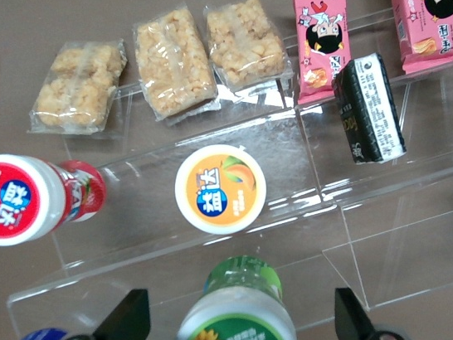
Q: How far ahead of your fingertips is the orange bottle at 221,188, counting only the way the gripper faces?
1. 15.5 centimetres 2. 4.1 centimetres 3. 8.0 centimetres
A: 2. 4.1 centimetres
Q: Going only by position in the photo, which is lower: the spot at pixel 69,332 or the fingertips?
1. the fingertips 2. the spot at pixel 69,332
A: 2. the spot at pixel 69,332
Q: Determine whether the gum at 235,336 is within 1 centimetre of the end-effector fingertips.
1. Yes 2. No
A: 2. No
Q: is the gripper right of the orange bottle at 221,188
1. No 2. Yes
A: 2. Yes
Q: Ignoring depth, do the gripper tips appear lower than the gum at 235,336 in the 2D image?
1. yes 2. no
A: 2. no
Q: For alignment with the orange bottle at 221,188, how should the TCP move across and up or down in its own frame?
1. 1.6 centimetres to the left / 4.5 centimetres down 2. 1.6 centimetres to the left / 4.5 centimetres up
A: 2. 1.6 centimetres to the left / 4.5 centimetres up
